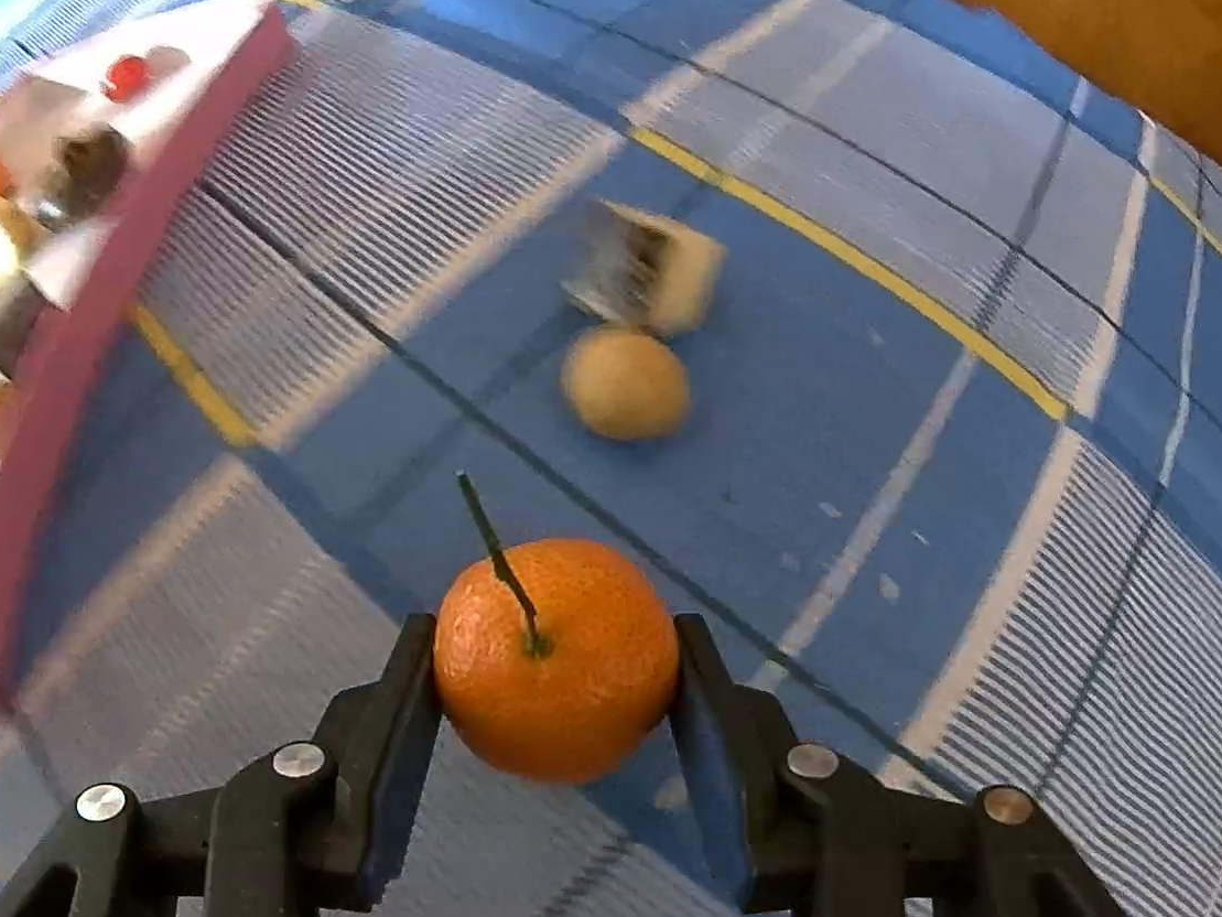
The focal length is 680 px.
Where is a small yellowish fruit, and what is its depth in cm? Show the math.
Pixel: (626, 384)
Endpoints: (560, 384), (689, 384)
Size in pixels = 689 - 560 = 129 px
Actual size ≈ 3.0 cm
Depth = focal length · actual size / size in pixels = 680 · 3.0 / 129 = 15.8 cm
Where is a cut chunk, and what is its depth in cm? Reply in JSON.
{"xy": [648, 268], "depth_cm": 15.1}
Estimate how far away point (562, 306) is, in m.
0.183
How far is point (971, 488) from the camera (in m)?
0.152
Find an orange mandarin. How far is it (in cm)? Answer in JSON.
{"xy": [558, 662], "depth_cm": 9.9}
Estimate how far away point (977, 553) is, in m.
0.145
